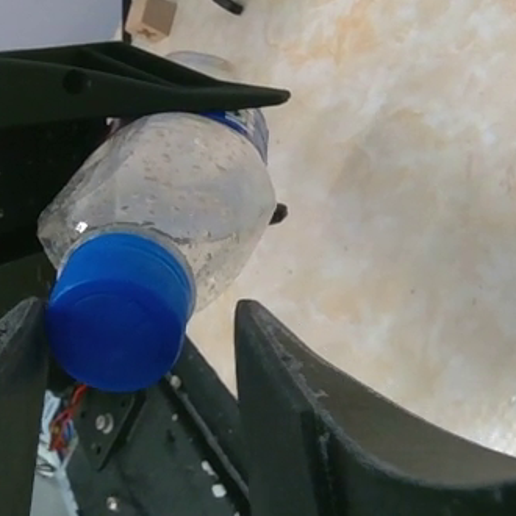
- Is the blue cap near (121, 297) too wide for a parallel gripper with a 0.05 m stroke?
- No.
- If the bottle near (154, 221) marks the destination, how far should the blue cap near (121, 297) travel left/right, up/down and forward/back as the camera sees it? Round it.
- Right by 0.01 m / up by 0.02 m / forward by 0.03 m.
